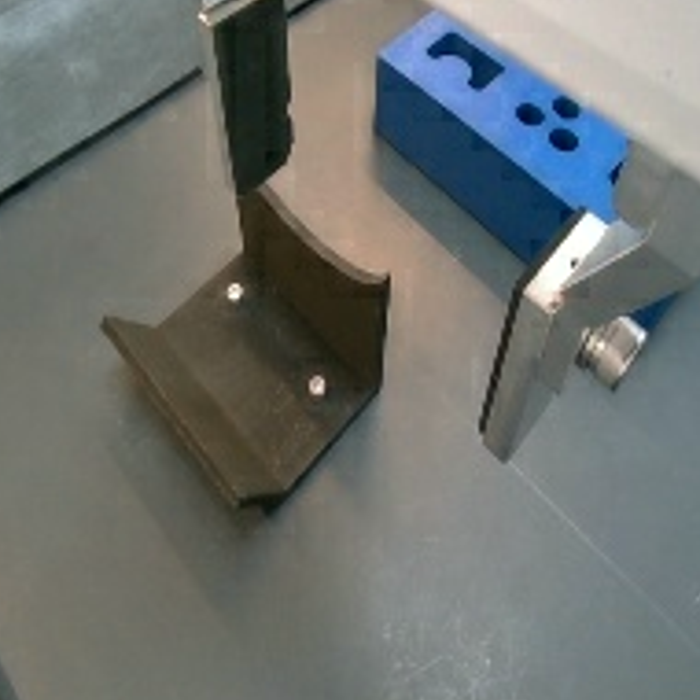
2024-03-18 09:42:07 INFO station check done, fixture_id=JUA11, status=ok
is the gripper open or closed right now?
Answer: the gripper is open.
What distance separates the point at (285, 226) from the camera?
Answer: About 12.9 inches
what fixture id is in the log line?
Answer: JUA11
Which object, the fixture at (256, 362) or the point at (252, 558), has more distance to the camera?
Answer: The fixture at (256, 362)
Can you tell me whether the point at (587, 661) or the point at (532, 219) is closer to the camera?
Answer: The point at (587, 661)
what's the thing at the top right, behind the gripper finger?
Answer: a blue block with holes in it
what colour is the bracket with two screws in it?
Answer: dark brown or black
